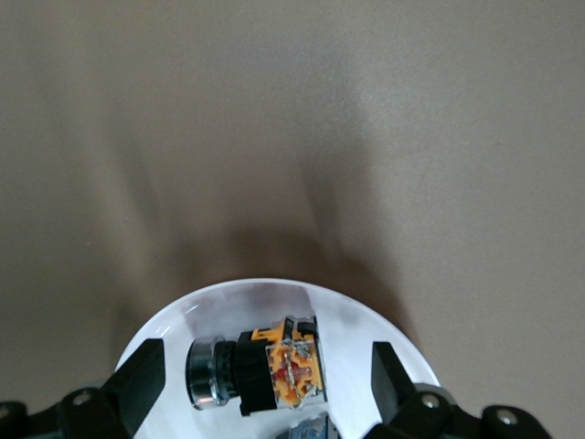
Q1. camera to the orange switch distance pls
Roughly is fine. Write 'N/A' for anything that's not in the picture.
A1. 17 centimeters.

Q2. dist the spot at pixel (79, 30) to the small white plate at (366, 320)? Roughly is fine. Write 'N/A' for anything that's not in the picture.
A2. 21 centimeters.

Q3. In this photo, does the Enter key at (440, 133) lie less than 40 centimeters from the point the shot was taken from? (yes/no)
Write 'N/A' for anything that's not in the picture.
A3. N/A

